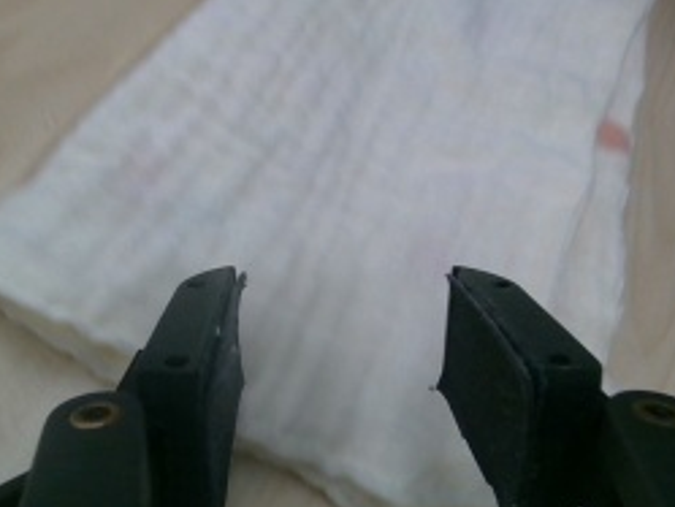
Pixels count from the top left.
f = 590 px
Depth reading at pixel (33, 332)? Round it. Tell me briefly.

Maybe 5 inches.

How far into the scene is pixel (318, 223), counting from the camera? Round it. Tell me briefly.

6 inches or so.

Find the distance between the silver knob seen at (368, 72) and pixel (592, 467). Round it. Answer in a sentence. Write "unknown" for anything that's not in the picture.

unknown

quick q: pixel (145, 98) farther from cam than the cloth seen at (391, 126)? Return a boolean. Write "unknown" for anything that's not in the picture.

false

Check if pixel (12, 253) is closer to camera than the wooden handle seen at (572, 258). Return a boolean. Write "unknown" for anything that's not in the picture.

unknown

